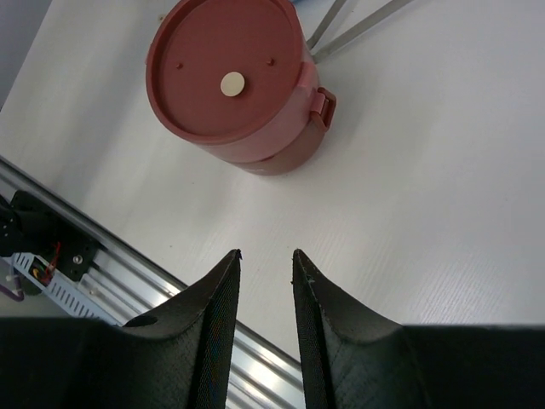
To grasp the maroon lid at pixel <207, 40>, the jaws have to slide left.
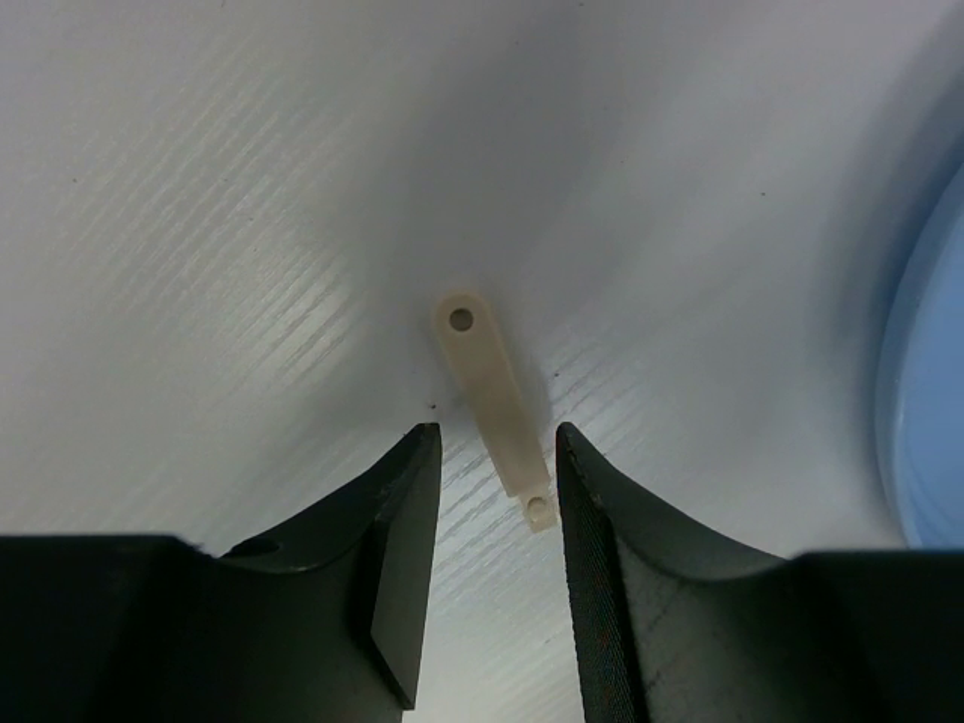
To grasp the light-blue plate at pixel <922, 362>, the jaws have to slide right.
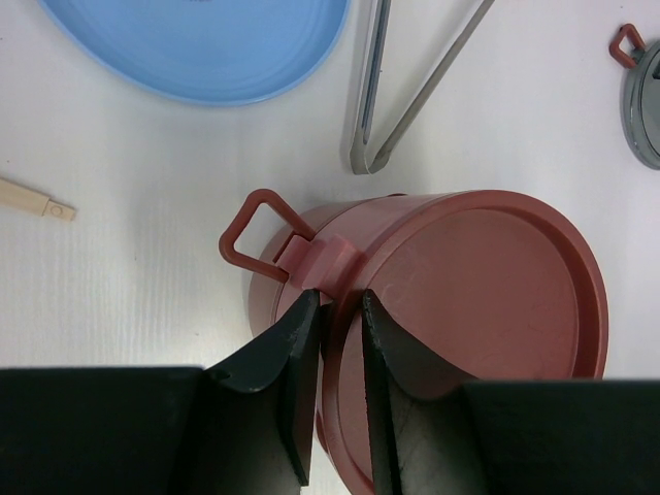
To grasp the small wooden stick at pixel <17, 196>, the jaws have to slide left.
